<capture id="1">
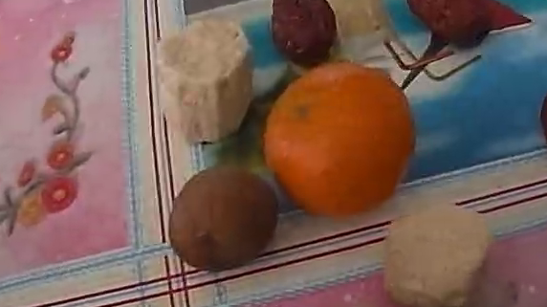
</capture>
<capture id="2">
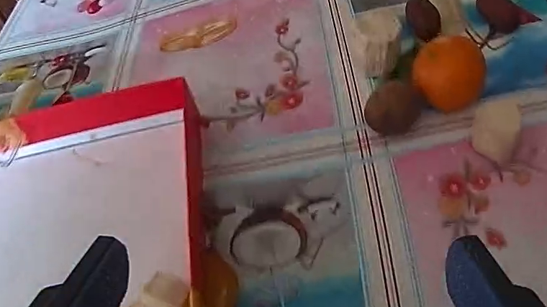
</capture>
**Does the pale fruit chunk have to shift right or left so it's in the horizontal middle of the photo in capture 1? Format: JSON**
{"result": "left"}

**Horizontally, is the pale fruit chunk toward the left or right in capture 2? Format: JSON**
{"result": "left"}

